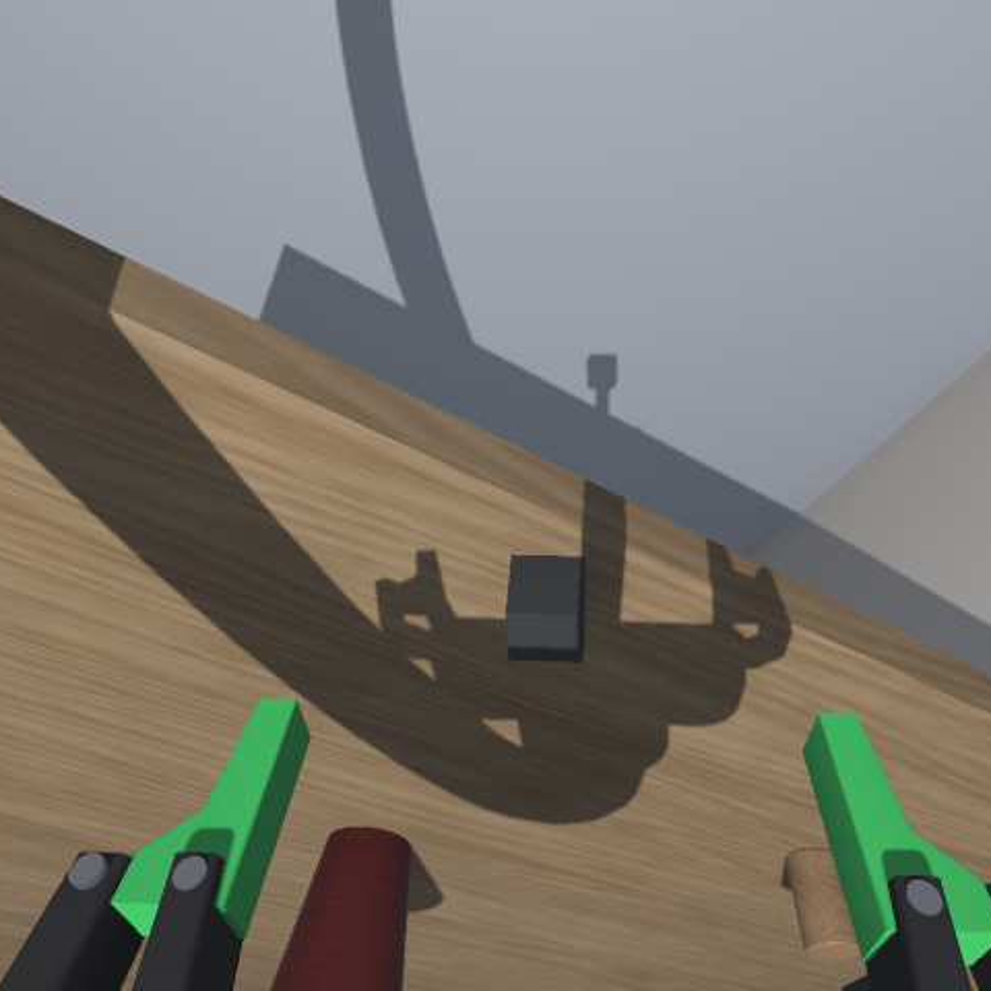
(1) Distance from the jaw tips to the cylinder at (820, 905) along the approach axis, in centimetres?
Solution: Around 8.2 centimetres to go.
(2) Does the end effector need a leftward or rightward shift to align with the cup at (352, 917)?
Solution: Left, I think.
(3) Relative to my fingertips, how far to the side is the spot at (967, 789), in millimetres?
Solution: Approximately 205 millimetres right.
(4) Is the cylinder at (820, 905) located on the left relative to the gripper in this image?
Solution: Nope
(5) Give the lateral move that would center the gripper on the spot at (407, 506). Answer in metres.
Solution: That's 0.050 metres left.
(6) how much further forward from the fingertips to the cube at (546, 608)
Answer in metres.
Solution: Around 0.080 metres forward.
